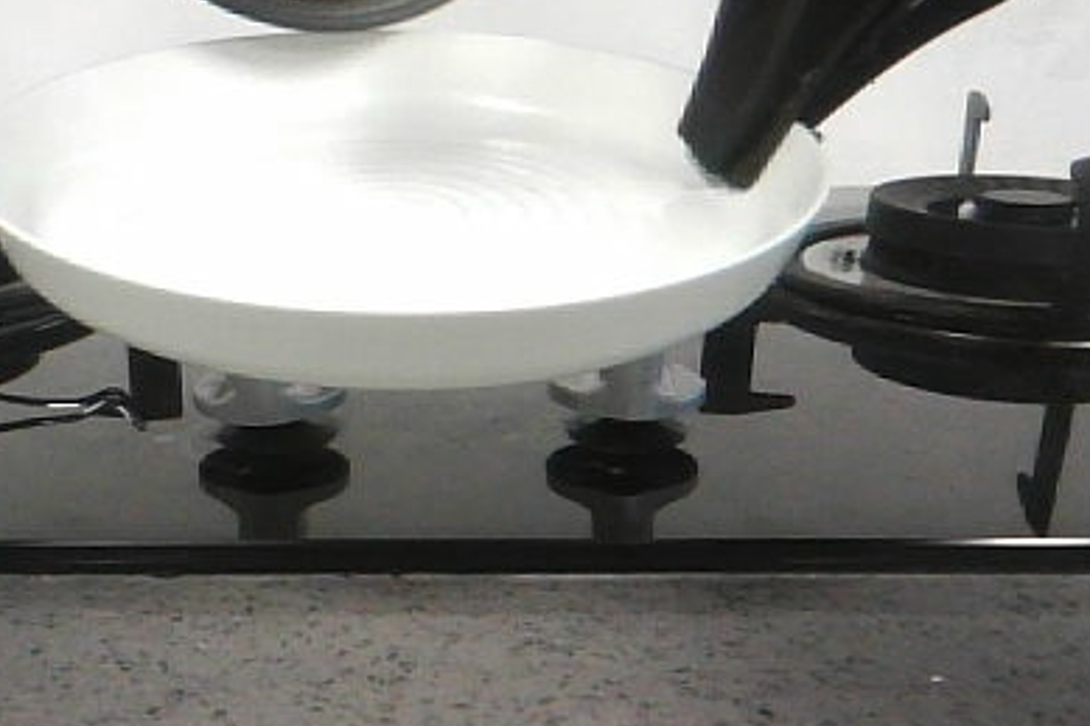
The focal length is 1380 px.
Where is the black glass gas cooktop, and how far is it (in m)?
(856, 483), 0.484 m
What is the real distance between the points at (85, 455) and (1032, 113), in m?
0.581
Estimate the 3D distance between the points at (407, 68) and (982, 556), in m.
0.198
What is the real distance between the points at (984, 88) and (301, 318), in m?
0.665
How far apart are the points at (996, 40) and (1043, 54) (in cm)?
2.8
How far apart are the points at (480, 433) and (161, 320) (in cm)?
61.0
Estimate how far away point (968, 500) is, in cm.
85.2
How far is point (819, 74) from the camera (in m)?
0.305
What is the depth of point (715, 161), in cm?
32.3
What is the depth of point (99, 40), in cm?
76.0
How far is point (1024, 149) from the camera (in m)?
0.771
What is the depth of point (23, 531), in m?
0.868
